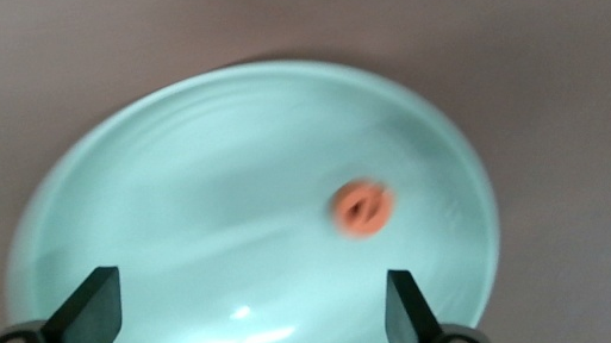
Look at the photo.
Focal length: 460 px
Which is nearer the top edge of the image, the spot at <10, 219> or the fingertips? The spot at <10, 219> is closer to the top edge than the fingertips.
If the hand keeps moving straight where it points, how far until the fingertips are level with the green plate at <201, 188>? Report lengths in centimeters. Roughly 4 cm.
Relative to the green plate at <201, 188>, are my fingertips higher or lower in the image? In the image, the fingertips appear lower than the green plate at <201, 188>.
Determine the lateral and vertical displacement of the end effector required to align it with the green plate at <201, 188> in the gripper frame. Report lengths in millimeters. The gripper should go 25 mm to the left and 23 mm up.
